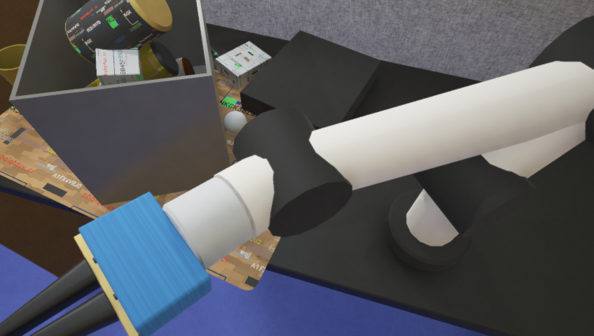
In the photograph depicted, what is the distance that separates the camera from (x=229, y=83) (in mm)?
689

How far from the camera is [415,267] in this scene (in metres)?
0.485

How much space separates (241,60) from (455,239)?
502 millimetres

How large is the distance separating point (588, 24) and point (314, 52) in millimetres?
449

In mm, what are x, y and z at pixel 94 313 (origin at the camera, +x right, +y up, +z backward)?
(-143, -103, -243)

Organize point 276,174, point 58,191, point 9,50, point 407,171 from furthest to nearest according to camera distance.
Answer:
1. point 9,50
2. point 58,191
3. point 407,171
4. point 276,174

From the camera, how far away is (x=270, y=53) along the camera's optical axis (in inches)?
29.48

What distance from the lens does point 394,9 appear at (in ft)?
2.739

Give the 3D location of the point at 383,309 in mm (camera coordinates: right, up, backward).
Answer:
(328, -534, -1301)

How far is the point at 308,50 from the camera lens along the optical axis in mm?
693

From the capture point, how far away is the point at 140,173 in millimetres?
484

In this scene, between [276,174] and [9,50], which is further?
[9,50]

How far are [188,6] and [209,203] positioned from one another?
46.7 centimetres

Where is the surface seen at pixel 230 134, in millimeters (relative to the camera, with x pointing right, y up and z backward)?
(-118, 59, -614)

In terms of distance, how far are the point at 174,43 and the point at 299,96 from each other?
0.265 m

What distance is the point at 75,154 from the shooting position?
42.4 centimetres

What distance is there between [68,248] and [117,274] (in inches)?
45.33

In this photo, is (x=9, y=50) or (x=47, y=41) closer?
(x=47, y=41)

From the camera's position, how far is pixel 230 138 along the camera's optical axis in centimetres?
61.0

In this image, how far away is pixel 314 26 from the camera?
3.052 ft

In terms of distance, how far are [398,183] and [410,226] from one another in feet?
0.352

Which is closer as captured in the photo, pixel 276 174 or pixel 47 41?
pixel 276 174

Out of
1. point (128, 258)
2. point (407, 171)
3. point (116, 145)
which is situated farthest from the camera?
point (116, 145)
